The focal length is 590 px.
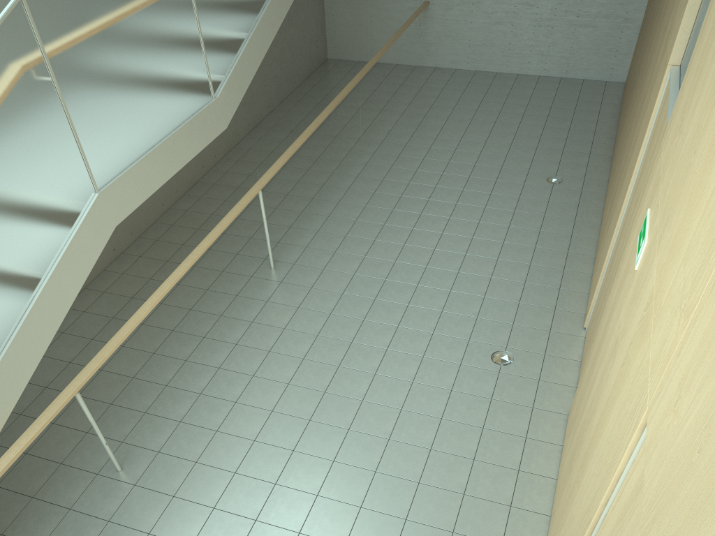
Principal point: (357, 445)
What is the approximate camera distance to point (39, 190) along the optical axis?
3286 mm

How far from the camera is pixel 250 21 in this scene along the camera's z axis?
4815 mm

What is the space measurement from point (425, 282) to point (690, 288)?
13.9 ft

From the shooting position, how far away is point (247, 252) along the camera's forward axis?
20.3ft

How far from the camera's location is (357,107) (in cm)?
848

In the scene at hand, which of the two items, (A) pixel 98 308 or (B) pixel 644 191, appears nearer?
(B) pixel 644 191

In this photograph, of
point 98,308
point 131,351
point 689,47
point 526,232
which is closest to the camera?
point 689,47

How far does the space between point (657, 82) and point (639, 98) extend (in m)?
1.48

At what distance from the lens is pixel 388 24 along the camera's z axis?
9.17 m

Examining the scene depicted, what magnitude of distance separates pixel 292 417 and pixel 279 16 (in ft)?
11.7

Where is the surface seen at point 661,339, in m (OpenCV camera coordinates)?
(0.96, -0.33, 1.87)

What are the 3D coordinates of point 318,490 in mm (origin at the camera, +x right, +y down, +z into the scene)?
(-273, 321, 4182)

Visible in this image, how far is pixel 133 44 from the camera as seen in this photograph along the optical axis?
3683 mm

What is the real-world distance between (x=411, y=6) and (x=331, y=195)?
171 inches

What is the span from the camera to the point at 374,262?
597cm

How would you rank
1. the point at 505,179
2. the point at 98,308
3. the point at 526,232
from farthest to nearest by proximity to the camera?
the point at 505,179 > the point at 526,232 > the point at 98,308

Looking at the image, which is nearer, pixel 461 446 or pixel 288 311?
pixel 461 446

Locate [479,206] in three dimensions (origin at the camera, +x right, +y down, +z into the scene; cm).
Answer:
(135, -265, 659)

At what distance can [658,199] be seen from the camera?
2.65 metres

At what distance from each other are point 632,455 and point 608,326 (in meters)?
1.64

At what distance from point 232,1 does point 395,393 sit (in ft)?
10.6

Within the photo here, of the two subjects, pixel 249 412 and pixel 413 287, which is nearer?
pixel 249 412

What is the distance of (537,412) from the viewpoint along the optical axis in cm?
458
